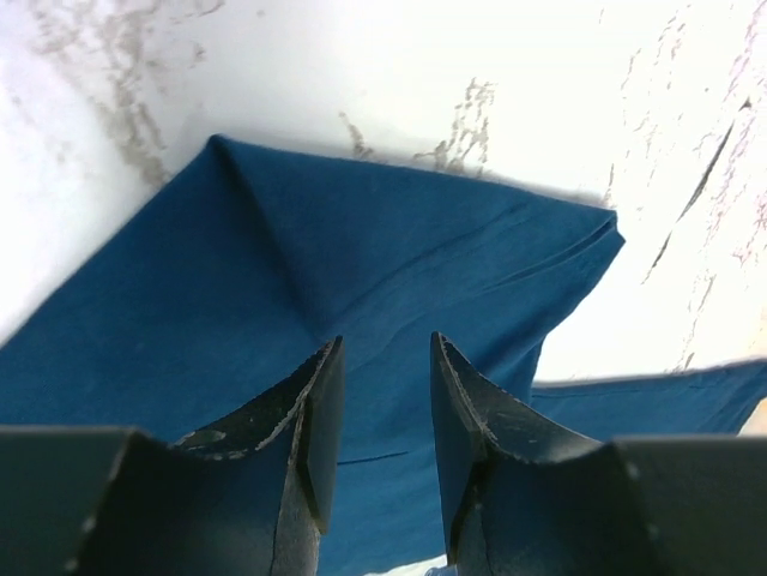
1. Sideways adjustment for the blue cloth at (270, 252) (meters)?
0.035 left
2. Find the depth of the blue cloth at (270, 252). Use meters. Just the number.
0.142
